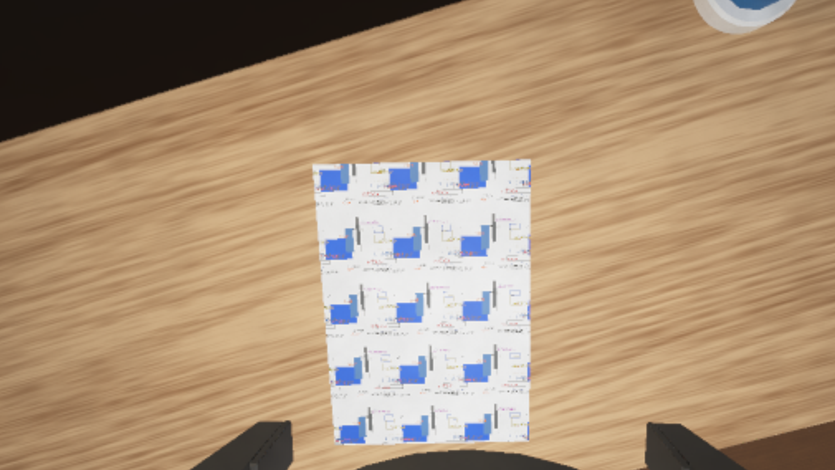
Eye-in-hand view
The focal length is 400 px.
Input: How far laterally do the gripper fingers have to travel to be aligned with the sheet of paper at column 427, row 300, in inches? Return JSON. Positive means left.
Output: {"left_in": 1.6}
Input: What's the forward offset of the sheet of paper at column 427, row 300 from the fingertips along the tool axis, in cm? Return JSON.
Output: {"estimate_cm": 28.4}
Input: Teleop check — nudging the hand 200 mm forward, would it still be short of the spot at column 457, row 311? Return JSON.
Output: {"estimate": true}
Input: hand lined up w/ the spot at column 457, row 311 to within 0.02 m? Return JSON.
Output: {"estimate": false}
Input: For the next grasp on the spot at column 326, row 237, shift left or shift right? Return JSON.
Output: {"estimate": "left"}
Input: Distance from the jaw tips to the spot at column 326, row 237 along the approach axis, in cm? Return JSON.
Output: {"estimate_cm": 28.1}
